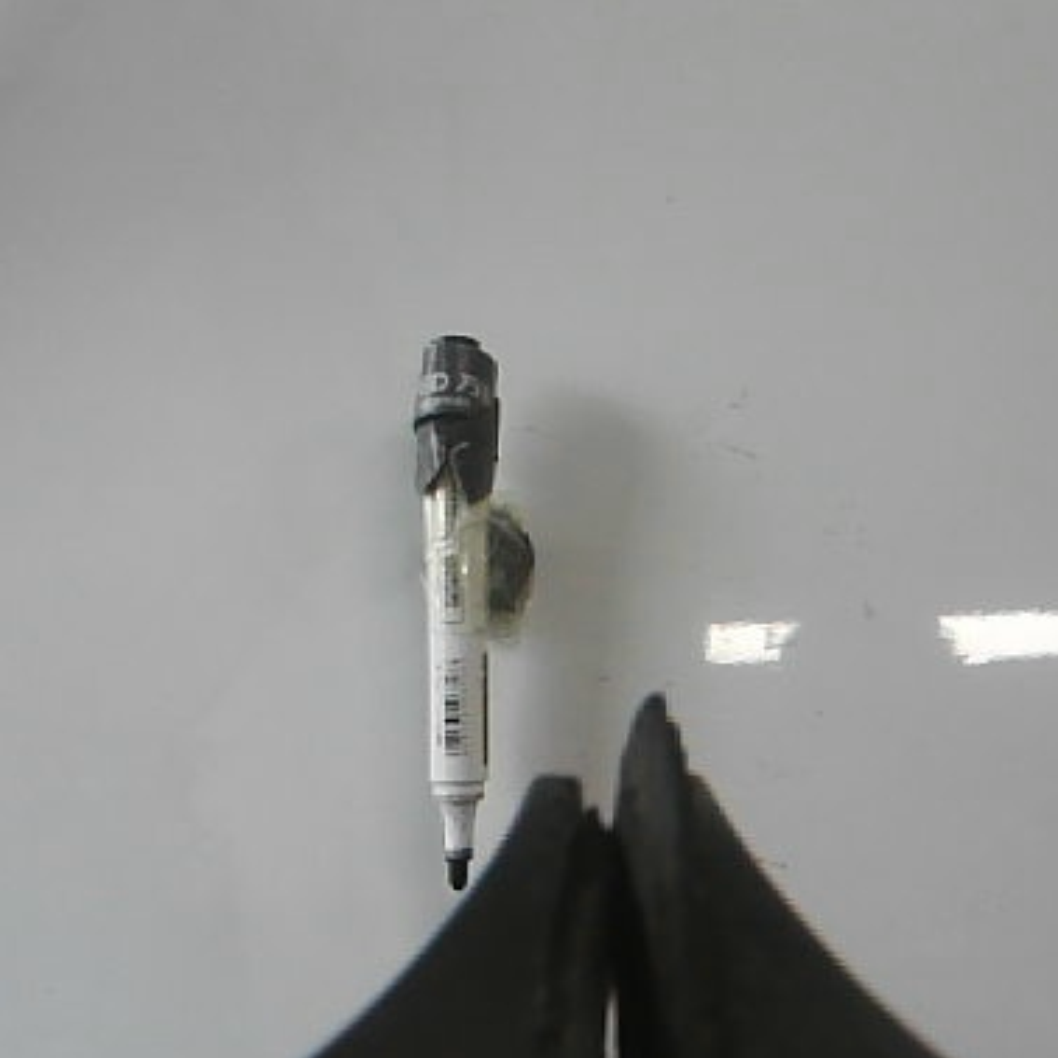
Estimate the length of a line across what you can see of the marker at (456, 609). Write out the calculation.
Real span ≈ 14.0 cm
Edge pixels: (456, 337), (456, 888)
Apparent span = 888 - 337 = 551 px
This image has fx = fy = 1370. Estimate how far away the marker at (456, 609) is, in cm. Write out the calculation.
Depth = focal length · real span / apparent span = 1370 · 14.0 / 551 = 34.8 cm
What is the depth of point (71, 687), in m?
0.367
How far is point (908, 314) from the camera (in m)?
0.380
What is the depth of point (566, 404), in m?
0.377
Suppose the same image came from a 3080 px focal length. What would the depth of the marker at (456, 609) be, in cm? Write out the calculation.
Depth = focal length · real span / apparent span = 3080 · 14.0 / 551 = 78.3 cm
